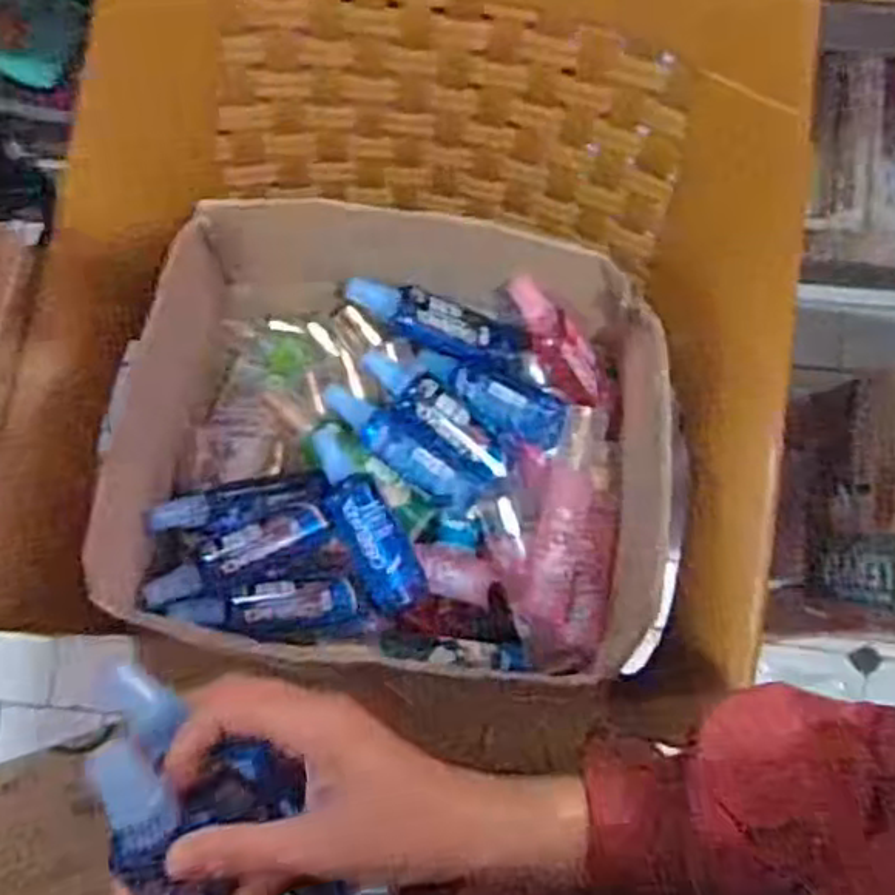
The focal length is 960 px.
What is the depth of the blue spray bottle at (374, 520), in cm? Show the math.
Opposite edges: (321, 424), (408, 608)
Physical size ~ 15.4 cm
Size in pixels = sqrt((408 - 321)**2 + (608 - 424)**2) = 204 px
Distance = focal length * physical size / size in pixels = 960 * 15.4 / 204 = 72.5 cm
